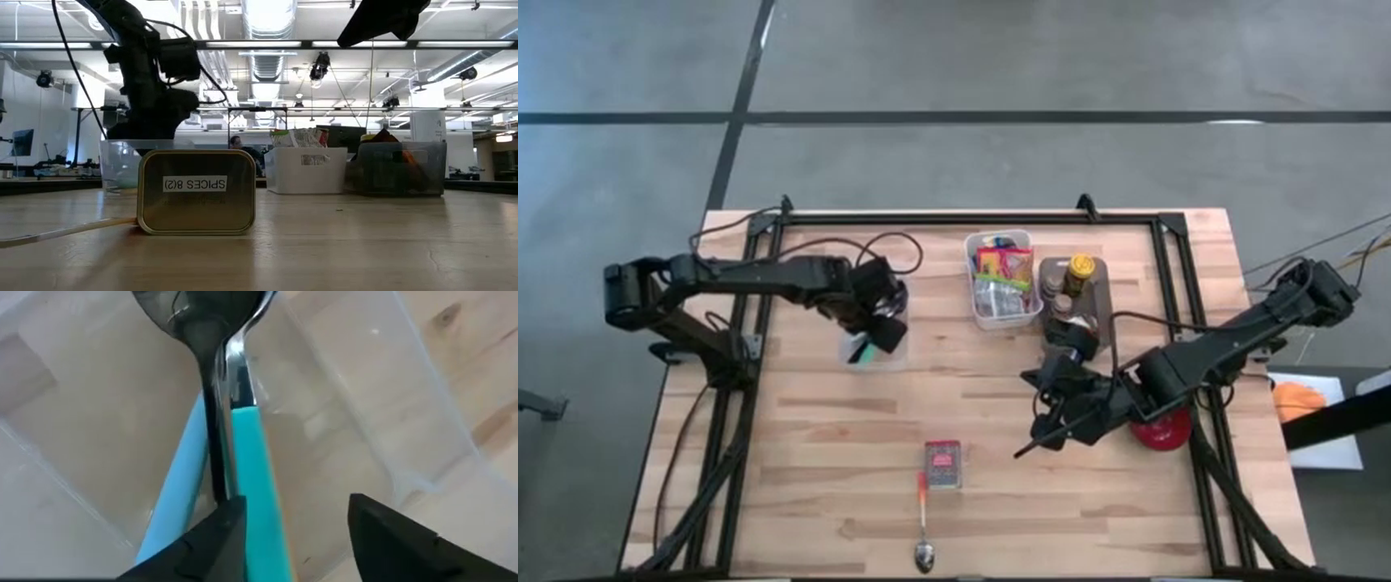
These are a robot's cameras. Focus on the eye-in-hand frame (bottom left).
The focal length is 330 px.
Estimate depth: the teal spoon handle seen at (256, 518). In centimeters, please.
approximately 11 centimeters
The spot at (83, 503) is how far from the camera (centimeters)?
approximately 14 centimeters
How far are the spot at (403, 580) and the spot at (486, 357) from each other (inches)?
approximately 6 inches
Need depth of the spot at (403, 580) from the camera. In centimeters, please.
approximately 7 centimeters
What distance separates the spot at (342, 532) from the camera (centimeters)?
approximately 17 centimeters
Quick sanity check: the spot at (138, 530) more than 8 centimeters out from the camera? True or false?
true
